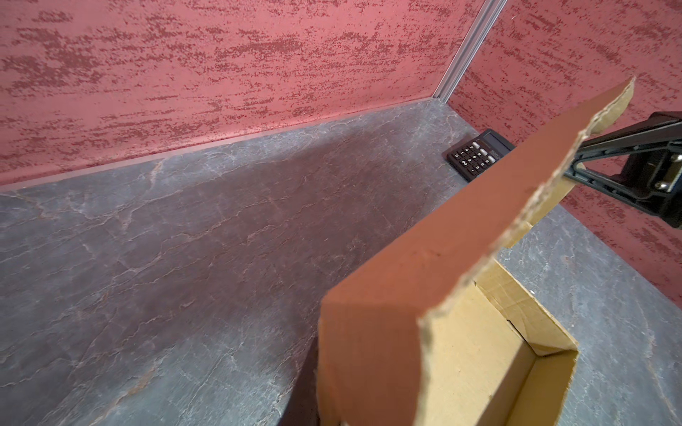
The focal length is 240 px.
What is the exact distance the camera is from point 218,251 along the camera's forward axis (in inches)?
11.37

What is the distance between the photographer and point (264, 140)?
411 millimetres

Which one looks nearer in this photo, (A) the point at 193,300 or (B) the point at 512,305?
(A) the point at 193,300

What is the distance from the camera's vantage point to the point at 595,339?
0.35m

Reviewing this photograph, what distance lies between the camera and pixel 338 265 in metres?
0.32

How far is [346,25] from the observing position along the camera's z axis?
15.25 inches

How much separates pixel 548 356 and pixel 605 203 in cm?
44.4

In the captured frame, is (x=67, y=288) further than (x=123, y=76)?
No

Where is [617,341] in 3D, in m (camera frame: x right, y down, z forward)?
(0.423, 0.184, 0.363)

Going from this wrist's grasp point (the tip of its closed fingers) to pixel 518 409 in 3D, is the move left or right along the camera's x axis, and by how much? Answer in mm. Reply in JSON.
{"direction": "right", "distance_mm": 186}

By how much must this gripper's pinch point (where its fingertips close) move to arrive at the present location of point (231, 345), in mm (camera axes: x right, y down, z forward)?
(-106, 75, 147)

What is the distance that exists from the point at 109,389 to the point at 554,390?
41.8 centimetres

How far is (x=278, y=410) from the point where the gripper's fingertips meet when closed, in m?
0.19

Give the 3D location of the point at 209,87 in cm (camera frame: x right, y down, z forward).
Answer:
(-18.2, -16.3, 33.8)

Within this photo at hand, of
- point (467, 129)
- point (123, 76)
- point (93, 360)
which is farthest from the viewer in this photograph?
point (467, 129)

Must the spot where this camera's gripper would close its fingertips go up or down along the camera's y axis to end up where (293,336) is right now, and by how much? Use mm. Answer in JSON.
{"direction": "down", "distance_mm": 76}

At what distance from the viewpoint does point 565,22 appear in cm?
48.4

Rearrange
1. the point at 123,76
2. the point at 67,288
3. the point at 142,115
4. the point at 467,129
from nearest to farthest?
1. the point at 67,288
2. the point at 123,76
3. the point at 142,115
4. the point at 467,129

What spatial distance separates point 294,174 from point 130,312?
0.25 metres

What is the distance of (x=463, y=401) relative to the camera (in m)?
0.24

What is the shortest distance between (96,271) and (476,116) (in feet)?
2.70

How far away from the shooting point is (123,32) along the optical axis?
250 mm

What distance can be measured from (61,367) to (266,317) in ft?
0.55

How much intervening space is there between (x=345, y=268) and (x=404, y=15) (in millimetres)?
439

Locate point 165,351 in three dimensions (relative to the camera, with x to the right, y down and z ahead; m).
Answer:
(-0.163, 0.124, 0.226)

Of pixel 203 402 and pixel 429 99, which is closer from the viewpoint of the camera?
pixel 203 402

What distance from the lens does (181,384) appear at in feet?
0.71
